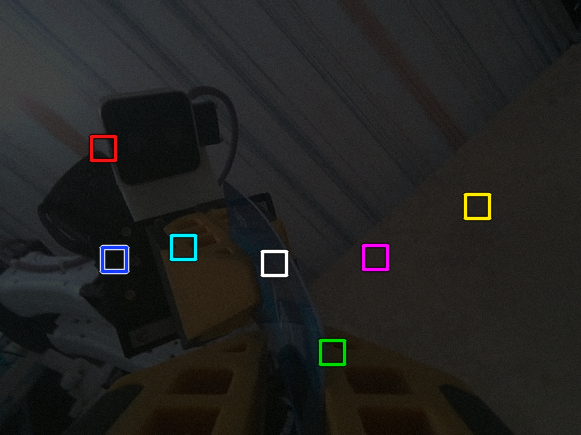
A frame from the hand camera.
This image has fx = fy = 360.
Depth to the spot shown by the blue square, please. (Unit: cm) 17.2
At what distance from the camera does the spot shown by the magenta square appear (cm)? 61.3
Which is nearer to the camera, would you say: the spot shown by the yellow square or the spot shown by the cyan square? spot shown by the cyan square
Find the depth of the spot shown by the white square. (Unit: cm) 9.6
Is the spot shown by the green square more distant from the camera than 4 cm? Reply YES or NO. YES
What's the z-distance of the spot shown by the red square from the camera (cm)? 65.7
